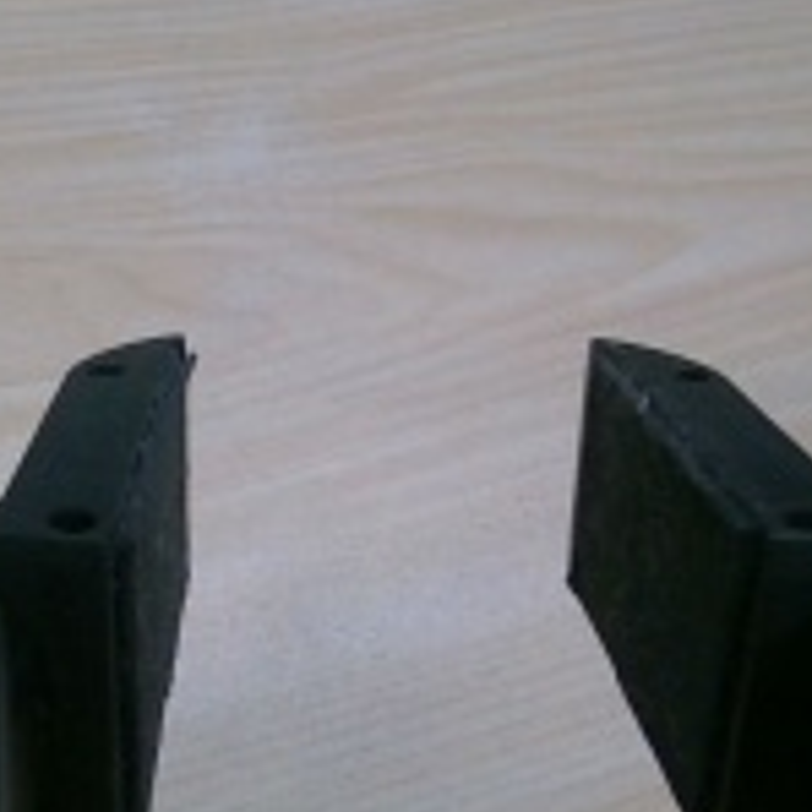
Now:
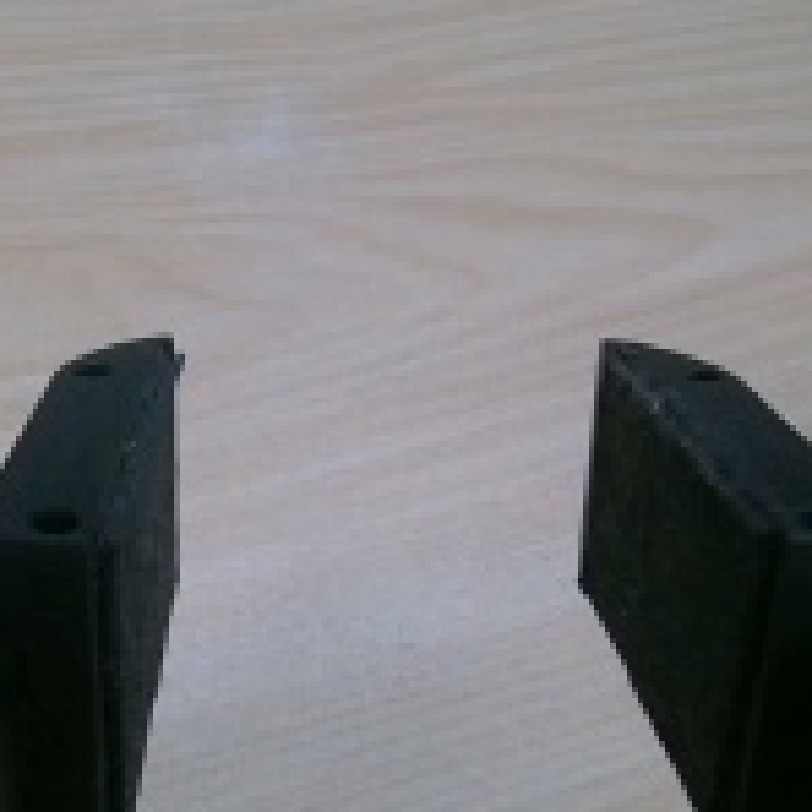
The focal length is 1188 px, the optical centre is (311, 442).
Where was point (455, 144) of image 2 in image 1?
[431, 152]
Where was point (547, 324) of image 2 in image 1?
[524, 331]
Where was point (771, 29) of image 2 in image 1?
[746, 36]
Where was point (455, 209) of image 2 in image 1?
[431, 218]
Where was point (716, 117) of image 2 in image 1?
[691, 123]
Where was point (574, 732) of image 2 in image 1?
[548, 738]
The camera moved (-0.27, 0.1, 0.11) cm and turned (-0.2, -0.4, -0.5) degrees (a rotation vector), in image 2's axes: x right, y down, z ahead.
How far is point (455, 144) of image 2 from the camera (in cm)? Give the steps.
In image 1: (431, 152)
Lens distortion: small
Without the rotation = (431, 152) rotated by (0.2, 0.4, 0.5) degrees = (442, 148)
Disparity in x = 442 - 455 = -13 px
Pixels from centre = 442 - 311 = 131 px
Depth = (focal length × move right - pixels from centre × move ahead) / disparity = (1188 × (-0.27) - 131 × 0.11) / (-13) = (-320.76 - 14.41) / (-13) = -335.17 / (-13) = 25.8 cm
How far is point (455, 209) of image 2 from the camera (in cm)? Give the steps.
In image 1: (431, 218)
Lens distortion: small
Without the rotation = (431, 218) rotated by (0.2, 0.4, 0.5) degrees = (441, 215)
Disparity in x = 441 - 455 = -14 px
Pixels from centre = 441 - 311 = 130 px
Depth = (focal length × move right - pixels from centre × move ahead) / disparity = (1188 × (-0.27) - 130 × 0.11) / (-14) = (-320.76 - 14.3) / (-14) = -335.06 / (-14) = 23.9 cm
